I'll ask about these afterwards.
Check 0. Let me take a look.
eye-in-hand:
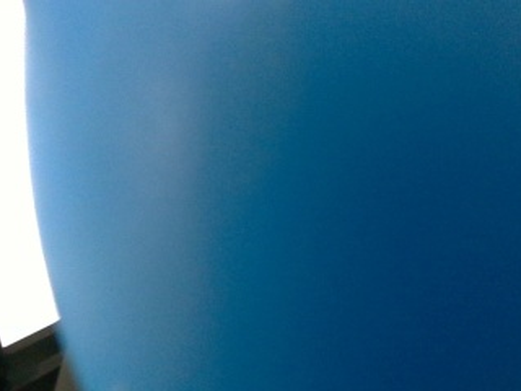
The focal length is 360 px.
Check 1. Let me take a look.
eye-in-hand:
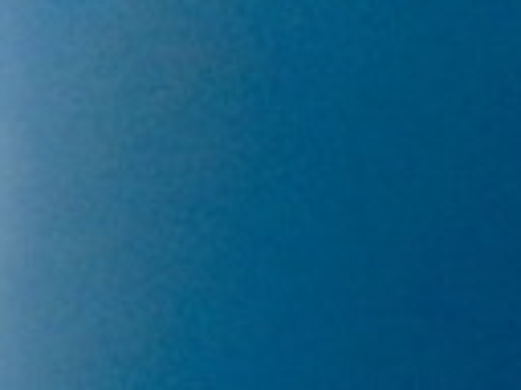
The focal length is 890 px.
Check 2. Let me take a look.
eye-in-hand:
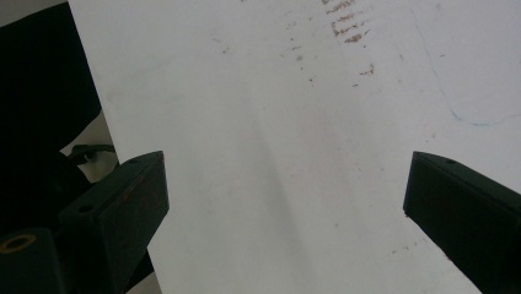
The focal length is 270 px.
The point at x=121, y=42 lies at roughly 244 mm from the camera.
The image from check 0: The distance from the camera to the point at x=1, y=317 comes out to 170 mm.
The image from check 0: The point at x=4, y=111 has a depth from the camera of 280 mm.
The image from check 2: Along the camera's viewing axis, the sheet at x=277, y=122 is 244 mm out.
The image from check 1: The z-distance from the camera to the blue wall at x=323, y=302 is 41 mm.
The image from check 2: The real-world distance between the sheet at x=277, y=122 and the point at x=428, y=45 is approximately 162 mm.
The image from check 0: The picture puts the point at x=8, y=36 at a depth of 370 mm.
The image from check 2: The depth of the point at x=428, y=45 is 251 mm.
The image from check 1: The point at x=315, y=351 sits 41 mm from the camera.
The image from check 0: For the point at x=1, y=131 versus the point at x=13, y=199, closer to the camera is the point at x=13, y=199.
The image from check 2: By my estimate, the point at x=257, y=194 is 241 mm from the camera.
